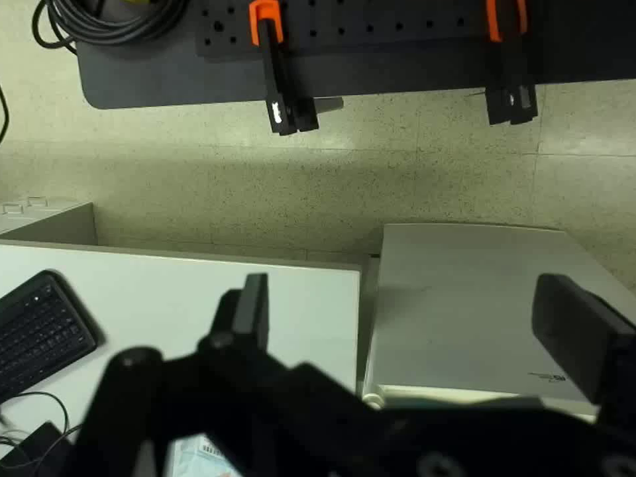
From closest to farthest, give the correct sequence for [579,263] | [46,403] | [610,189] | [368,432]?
[368,432] < [46,403] < [579,263] < [610,189]

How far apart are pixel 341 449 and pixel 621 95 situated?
1456 mm

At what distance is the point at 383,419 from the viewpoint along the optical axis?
0.084m

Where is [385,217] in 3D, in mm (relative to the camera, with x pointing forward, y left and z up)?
(1460, -203, 63)

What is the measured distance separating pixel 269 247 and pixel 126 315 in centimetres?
77.4

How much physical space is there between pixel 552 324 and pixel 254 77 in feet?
1.328

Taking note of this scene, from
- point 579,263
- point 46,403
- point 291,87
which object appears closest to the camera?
point 291,87

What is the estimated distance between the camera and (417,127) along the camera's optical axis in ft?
4.489

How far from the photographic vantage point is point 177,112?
59.22 inches

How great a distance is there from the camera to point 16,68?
1557 mm

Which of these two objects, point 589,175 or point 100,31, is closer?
point 100,31

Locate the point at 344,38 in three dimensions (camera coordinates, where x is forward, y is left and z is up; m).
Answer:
(0.438, -0.024, 0.180)

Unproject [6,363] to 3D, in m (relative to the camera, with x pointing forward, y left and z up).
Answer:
(0.879, 0.567, -0.228)

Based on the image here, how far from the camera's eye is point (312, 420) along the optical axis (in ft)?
0.275

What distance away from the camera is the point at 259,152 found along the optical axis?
148.7 cm

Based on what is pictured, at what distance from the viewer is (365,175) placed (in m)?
1.437

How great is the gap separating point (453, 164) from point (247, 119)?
24.39 inches

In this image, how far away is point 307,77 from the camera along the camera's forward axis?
0.469 meters

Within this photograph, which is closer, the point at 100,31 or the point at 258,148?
the point at 100,31

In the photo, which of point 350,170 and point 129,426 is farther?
point 350,170

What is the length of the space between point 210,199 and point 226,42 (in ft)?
3.718

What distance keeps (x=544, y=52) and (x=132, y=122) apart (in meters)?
1.384

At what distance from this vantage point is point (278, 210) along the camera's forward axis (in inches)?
60.09
